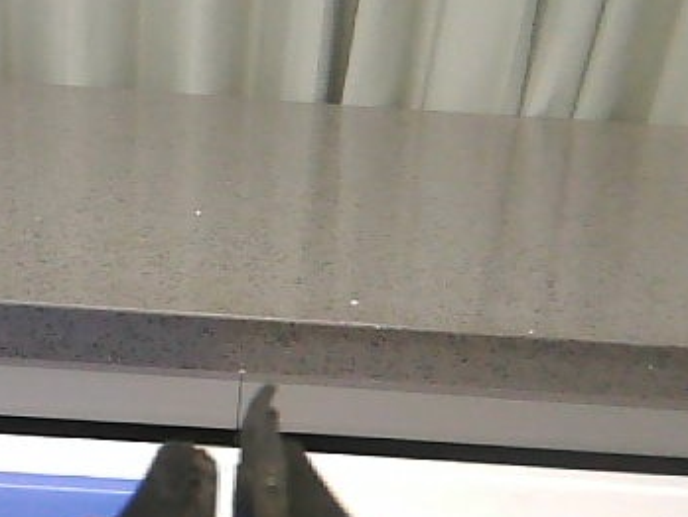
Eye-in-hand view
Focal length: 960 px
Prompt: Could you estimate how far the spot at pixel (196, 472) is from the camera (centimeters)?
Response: 10.4 centimeters

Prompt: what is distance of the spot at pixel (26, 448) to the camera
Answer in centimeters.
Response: 58.9 centimeters

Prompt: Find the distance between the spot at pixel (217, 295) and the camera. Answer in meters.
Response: 0.625 meters

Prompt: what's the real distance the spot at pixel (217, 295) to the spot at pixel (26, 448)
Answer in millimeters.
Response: 155 millimeters

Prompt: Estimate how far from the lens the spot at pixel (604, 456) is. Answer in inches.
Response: 25.8 inches

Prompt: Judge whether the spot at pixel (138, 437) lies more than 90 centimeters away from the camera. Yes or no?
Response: no

